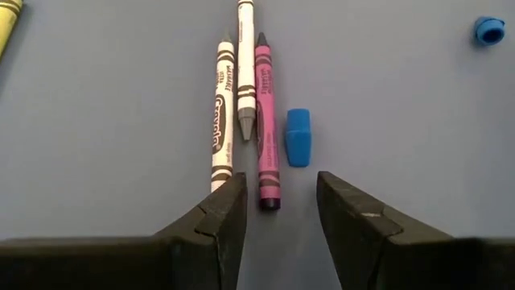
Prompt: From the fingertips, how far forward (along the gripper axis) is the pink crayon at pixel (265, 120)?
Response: 1.6 centimeters

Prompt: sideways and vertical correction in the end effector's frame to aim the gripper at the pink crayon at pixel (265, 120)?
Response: left: 0.7 centimeters, up: 2.5 centimeters

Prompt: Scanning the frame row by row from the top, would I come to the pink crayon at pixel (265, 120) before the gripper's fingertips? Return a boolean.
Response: true

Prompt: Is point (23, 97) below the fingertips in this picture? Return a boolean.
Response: false

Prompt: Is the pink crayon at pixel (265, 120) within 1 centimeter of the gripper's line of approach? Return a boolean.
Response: false

